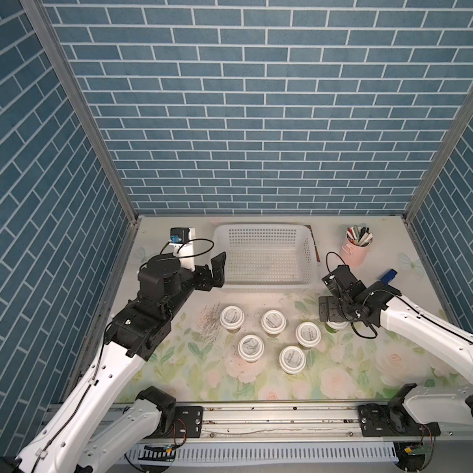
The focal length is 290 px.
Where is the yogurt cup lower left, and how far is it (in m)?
(251, 348), 0.816 m
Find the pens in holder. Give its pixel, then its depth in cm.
(360, 237), 103.4 cm
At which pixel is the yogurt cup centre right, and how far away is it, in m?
(308, 335), 0.842 m
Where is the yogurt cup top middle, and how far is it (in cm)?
(273, 322), 86.3 cm
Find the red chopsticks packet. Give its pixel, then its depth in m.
(314, 240), 1.137 m
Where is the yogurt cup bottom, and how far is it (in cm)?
(292, 359), 79.3 cm
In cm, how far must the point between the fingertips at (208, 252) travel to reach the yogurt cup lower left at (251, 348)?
31.1
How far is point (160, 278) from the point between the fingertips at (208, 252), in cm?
23.2
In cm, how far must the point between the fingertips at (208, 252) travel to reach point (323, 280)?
28.4
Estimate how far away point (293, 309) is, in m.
0.967
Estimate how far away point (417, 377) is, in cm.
83.5
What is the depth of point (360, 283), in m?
0.653
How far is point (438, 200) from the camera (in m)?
1.079
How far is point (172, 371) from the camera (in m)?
0.837
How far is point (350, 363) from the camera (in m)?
0.854
